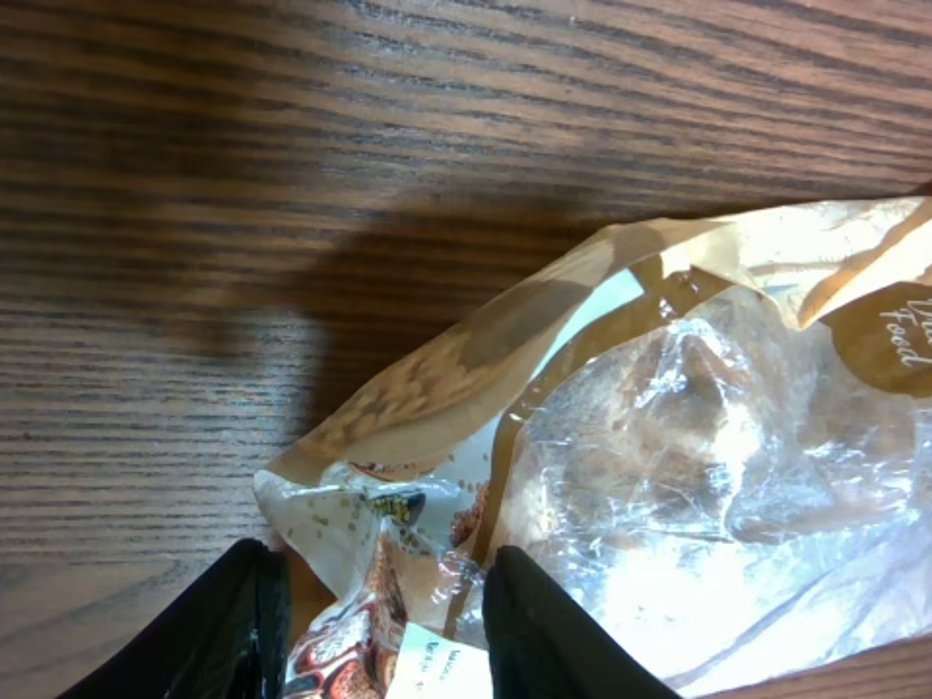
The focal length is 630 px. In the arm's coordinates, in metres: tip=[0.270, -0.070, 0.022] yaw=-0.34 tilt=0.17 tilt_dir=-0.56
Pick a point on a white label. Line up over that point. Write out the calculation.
White label: at (435, 668)
Going straight down, the gripper lands at: (374, 574)
Gap right in the image ≈ 0.008 m
Gap up in the image ≈ -0.011 m
Image right, in the arm's axes = (cos(yaw), sin(yaw)) = (cos(-0.34), sin(-0.34)) = (0.943, -0.333)
Image up, in the arm's axes = (-sin(yaw), cos(yaw)) = (0.333, 0.943)
Move = gap right × image right + gap up × image up = 0.008 × (0.943, -0.333) + (-0.011) × (0.333, 0.943) = (0.004, -0.013) m
Goal = tip + move = (0.270, -0.070) + (0.004, -0.013) = (0.274, -0.083) m
Distance to move = √(0.004² + (-0.013)²) = 0.014 m
Lined up before moving (within 0.02 m)? 0.014 < 0.02, so yes
